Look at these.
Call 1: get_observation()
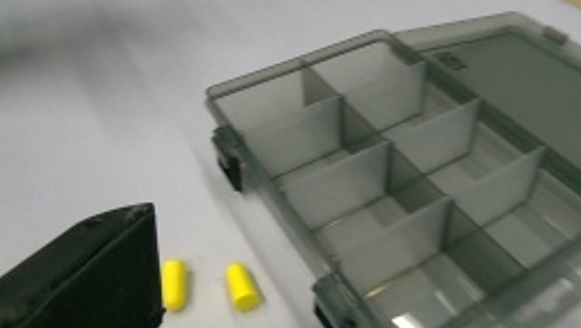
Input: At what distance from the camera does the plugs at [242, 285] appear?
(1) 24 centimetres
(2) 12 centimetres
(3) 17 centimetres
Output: (1) 24 centimetres
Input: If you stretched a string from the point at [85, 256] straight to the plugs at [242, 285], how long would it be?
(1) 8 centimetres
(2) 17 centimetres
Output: (2) 17 centimetres
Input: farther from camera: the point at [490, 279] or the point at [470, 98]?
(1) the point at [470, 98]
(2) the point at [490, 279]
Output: (1) the point at [470, 98]
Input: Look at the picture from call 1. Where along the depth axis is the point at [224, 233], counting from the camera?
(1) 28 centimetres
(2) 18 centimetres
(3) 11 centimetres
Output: (1) 28 centimetres
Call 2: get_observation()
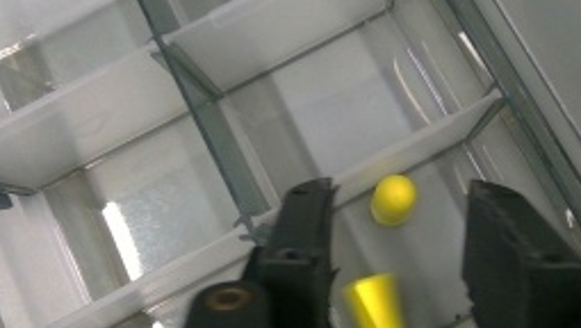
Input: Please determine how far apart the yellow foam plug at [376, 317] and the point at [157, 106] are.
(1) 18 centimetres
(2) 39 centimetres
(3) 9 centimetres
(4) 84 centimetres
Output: (3) 9 centimetres
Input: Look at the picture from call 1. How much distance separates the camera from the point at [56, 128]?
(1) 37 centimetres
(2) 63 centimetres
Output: (1) 37 centimetres
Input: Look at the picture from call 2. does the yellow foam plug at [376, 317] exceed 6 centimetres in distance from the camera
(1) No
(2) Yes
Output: (2) Yes
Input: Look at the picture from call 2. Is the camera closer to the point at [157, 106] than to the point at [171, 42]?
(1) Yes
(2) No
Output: (2) No
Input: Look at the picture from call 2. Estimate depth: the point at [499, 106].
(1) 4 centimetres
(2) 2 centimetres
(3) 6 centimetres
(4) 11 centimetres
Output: (4) 11 centimetres
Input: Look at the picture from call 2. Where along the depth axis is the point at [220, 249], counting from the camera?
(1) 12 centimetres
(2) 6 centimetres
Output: (1) 12 centimetres
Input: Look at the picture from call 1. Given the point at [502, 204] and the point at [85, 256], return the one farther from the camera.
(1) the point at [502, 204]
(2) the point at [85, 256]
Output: (1) the point at [502, 204]
